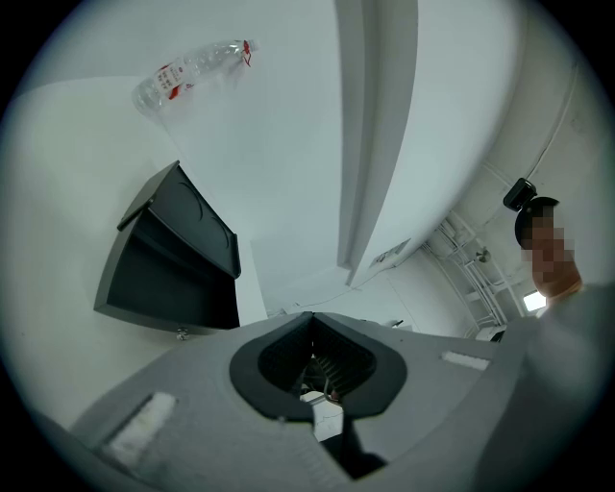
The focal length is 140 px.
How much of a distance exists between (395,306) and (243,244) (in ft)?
6.906

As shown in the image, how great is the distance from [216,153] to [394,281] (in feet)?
7.817

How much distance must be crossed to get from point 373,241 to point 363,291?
1232 mm

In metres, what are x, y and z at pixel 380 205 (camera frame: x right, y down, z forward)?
(0.359, -0.197, 0.677)

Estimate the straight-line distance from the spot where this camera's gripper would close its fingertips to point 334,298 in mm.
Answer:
1972

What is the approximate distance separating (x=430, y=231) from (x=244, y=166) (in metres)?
2.207

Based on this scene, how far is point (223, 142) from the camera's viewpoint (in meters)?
0.350

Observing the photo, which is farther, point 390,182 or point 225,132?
point 390,182

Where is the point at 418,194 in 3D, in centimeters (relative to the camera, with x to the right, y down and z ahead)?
(66.4, -30.1, 73.4)

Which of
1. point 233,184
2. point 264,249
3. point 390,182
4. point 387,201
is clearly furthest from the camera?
point 264,249

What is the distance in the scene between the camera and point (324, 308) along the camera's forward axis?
1853 mm

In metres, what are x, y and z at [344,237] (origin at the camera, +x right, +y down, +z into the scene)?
(0.273, -0.048, 1.096)

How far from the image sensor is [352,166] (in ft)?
1.977

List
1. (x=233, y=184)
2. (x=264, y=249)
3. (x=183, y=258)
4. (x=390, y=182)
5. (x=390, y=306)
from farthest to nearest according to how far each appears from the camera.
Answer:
1. (x=390, y=306)
2. (x=264, y=249)
3. (x=390, y=182)
4. (x=233, y=184)
5. (x=183, y=258)

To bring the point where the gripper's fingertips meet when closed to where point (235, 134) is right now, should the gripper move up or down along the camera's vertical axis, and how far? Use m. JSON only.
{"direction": "up", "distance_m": 0.384}

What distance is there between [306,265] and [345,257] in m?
0.434

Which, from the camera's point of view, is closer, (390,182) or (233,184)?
(233,184)

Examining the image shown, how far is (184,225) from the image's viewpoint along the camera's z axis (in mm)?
188

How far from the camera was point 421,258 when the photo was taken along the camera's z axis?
205.1 centimetres

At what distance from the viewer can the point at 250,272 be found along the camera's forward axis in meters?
0.579

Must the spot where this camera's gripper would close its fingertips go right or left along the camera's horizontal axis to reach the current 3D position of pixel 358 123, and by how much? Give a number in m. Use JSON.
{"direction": "right", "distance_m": 0.182}

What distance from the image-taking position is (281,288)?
1.420 metres

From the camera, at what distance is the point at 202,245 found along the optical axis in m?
0.221

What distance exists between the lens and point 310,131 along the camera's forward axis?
1.389 ft

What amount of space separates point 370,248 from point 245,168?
963 mm

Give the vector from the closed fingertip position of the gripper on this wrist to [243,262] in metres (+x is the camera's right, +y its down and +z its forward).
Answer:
(-0.270, 0.022, 0.440)
